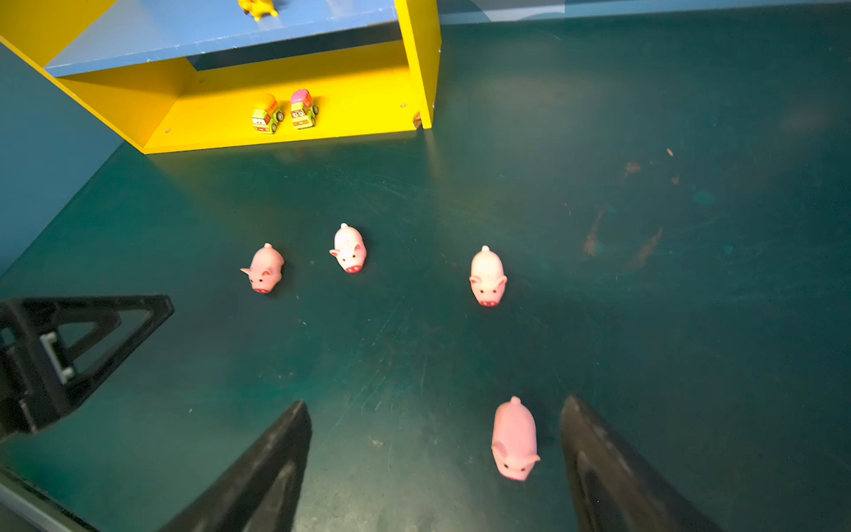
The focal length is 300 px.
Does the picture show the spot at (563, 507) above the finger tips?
no

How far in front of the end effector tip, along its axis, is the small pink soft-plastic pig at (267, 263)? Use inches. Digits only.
8.9

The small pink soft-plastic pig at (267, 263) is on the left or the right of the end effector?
left

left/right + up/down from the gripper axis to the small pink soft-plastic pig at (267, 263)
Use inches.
7.1 to the left, 2.9 down

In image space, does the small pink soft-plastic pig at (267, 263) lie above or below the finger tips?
above

